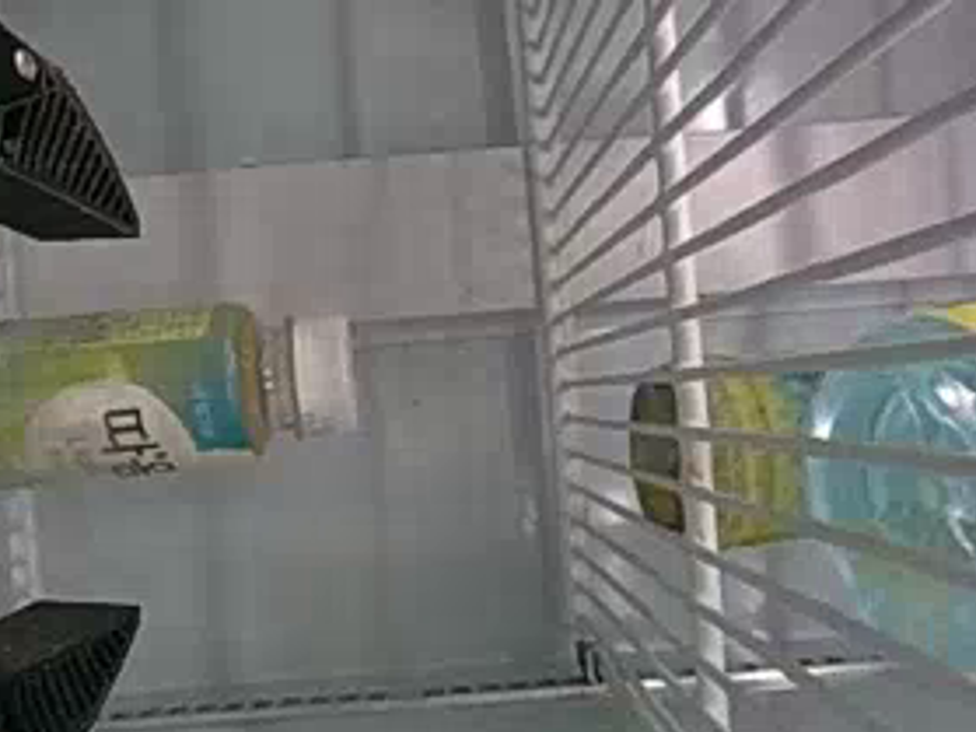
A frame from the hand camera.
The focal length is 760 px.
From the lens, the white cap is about 0.246 m away.
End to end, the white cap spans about 0.037 m.
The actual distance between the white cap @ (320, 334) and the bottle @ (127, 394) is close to 0.062 m.
